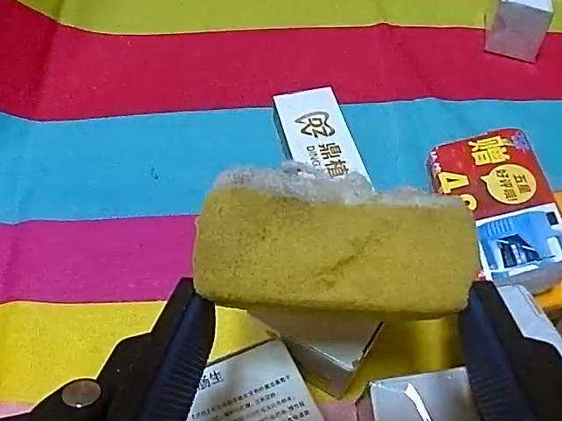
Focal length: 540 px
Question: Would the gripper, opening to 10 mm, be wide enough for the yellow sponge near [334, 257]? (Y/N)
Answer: N

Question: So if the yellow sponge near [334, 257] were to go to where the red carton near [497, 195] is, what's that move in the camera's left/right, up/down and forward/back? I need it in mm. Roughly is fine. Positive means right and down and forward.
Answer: 57, -5, 76

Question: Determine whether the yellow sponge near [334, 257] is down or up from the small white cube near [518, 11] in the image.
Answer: down

